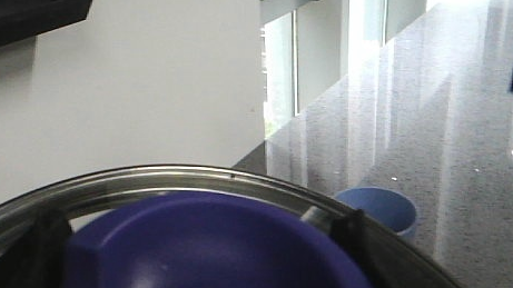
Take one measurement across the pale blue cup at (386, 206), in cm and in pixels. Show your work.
Actual size ≈ 6.8 cm
Edge pixels: (354, 188), (416, 224)
Size in the image = √((416 − 354)² + (224 − 188)²) = 72 px
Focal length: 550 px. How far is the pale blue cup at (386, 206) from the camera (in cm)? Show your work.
Distance = focal length × actual size ÷ size in the image = 550 × 6.8 ÷ 72 = 51.9 cm
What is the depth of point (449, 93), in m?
1.015
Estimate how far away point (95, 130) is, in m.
0.576
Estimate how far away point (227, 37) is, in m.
0.759
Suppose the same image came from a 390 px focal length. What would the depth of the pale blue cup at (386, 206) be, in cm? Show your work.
Distance = focal length × actual size ÷ size in the image = 390 × 6.8 ÷ 72 = 36.8 cm
